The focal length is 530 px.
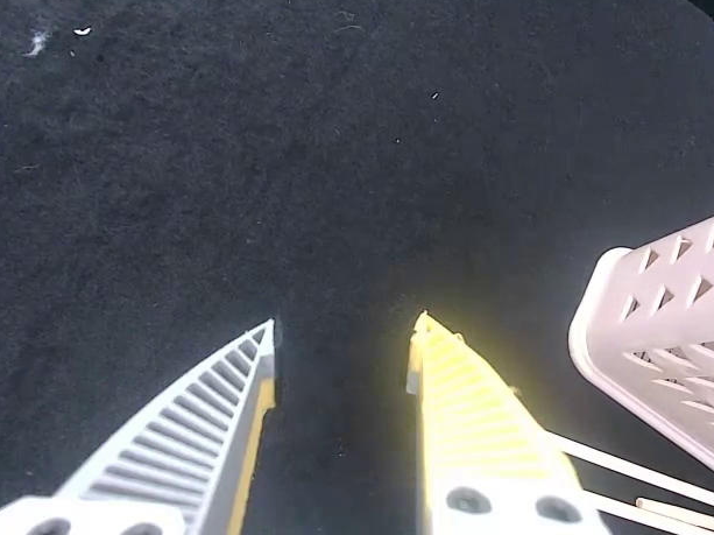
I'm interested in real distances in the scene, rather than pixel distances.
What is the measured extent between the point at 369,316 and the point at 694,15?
0.28m

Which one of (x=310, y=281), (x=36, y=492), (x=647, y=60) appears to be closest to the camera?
(x=36, y=492)

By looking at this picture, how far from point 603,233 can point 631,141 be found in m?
0.06

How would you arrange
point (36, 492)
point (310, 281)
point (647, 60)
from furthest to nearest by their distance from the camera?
point (647, 60), point (310, 281), point (36, 492)

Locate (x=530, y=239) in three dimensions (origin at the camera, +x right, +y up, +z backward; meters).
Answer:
(0.078, 0.013, -0.243)

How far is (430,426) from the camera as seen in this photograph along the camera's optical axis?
0.10m

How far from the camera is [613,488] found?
221 mm

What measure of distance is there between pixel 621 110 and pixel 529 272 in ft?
0.37

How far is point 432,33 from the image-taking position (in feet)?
0.85

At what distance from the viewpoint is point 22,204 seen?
183mm

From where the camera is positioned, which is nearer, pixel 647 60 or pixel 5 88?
pixel 5 88

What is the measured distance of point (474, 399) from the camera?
0.10 meters

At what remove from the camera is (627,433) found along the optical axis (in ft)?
0.76

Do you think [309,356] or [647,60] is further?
[647,60]

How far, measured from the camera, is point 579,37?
0.941 ft

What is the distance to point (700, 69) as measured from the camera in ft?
1.01

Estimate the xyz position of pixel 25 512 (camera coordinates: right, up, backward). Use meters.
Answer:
(-0.041, -0.030, -0.064)

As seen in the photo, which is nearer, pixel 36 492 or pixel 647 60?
pixel 36 492

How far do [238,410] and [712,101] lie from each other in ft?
1.08

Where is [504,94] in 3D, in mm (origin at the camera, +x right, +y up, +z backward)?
(72, 84, -262)

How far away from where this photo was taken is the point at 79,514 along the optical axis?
6.4cm

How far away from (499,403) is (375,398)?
0.10m

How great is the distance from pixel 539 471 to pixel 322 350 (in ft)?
0.40
